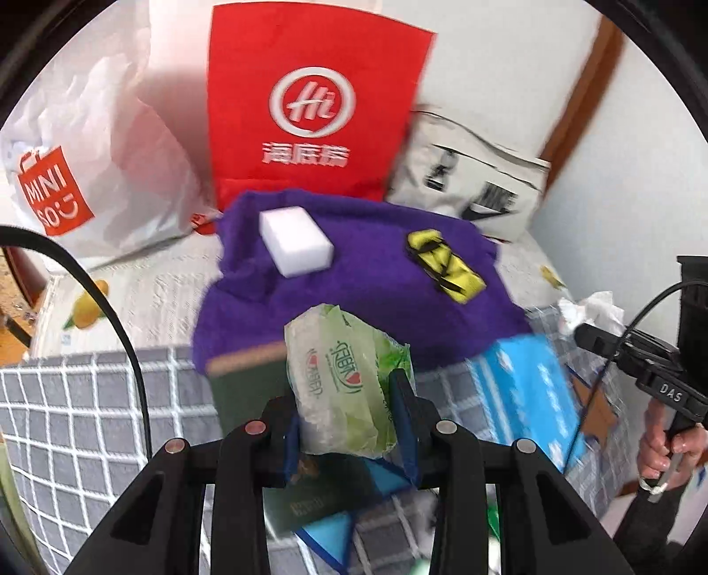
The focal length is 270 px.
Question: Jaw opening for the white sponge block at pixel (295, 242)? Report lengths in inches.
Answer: Just about 2.2 inches.

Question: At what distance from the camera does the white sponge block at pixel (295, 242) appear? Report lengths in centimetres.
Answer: Maybe 25.5 centimetres.

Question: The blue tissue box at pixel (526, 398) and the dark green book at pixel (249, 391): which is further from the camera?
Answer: The blue tissue box is farther.

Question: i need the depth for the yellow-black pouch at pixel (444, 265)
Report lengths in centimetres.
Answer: The yellow-black pouch at pixel (444, 265) sits about 32.5 centimetres away.

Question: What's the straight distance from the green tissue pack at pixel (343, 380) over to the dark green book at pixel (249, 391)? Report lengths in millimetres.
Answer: It comes to 79 millimetres.

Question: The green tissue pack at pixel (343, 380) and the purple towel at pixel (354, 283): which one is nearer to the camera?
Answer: The green tissue pack is nearer.

